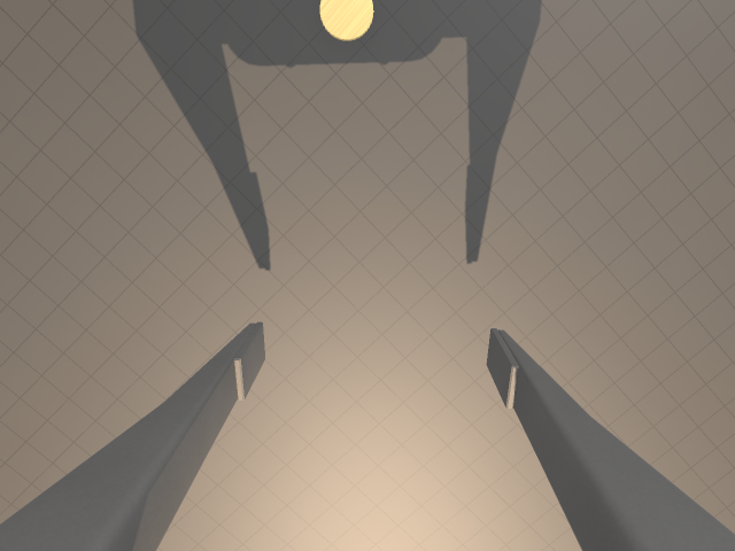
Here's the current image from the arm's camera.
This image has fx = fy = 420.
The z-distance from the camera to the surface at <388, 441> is 210 millimeters.
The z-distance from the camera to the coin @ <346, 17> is 172 millimeters.
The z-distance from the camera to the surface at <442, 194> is 188 millimeters.
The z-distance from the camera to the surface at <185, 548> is 218 millimeters.
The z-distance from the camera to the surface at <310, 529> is 218 millimeters.
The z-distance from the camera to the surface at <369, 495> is 215 millimeters.
